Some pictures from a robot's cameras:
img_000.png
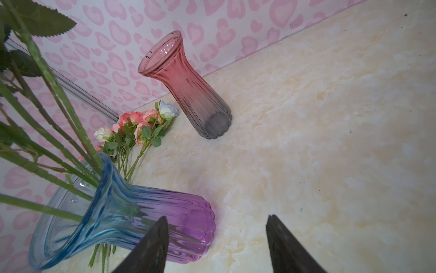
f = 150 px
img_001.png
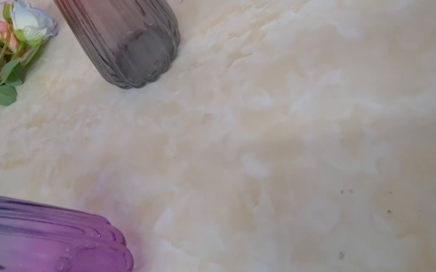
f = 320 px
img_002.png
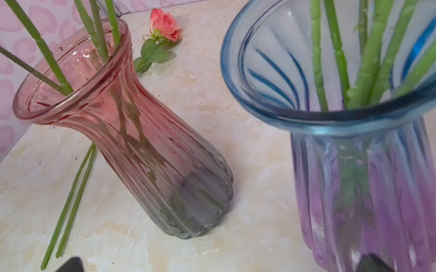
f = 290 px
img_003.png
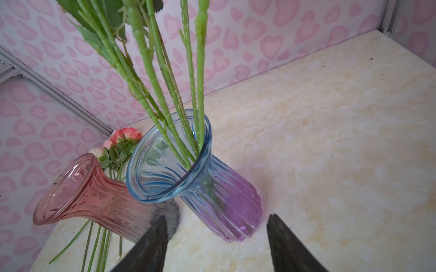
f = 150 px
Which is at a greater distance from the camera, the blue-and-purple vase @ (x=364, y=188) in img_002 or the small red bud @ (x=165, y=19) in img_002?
the small red bud
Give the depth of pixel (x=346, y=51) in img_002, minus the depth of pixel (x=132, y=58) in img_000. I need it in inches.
-17.3 inches
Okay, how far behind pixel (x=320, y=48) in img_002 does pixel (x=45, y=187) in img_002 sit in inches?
about 14.2 inches
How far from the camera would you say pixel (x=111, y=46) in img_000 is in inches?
about 22.1 inches
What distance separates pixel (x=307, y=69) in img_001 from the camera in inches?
about 11.6 inches
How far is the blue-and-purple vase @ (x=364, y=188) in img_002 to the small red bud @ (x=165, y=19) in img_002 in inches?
about 21.0 inches
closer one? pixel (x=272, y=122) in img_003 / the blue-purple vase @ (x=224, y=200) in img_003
the blue-purple vase @ (x=224, y=200) in img_003
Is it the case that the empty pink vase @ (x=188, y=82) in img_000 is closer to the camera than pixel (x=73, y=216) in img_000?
nope
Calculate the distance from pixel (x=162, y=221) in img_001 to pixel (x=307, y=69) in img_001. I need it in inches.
about 6.9 inches
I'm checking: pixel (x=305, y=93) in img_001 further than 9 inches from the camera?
yep
